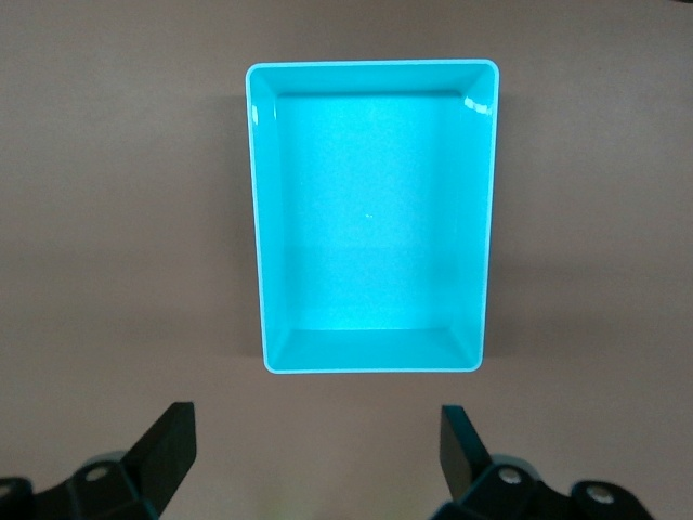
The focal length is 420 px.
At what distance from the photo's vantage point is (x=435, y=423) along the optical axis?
1.737 ft

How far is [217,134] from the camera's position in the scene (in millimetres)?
450

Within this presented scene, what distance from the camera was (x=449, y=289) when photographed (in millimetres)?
493

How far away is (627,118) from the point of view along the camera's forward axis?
442 millimetres

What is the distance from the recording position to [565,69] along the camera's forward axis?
434 millimetres

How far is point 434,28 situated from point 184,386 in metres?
0.503

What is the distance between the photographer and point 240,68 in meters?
0.436

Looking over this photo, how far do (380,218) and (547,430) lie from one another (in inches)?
13.69

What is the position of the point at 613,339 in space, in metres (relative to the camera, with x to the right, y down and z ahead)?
(0.320, 0.095, 0.504)

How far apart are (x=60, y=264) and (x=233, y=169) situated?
0.237 metres

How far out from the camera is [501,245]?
482 mm

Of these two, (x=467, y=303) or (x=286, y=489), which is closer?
(x=467, y=303)

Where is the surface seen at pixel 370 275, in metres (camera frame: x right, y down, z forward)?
(0.026, 0.017, 0.497)

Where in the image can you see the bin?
(491, 216)

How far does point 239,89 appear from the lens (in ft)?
1.445

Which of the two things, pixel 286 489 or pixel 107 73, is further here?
pixel 286 489

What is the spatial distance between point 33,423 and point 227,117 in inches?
18.34
